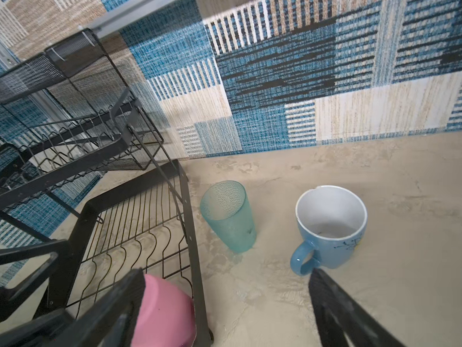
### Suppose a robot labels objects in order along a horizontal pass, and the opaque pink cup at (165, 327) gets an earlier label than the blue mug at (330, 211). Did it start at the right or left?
left

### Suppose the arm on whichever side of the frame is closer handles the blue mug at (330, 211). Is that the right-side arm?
yes

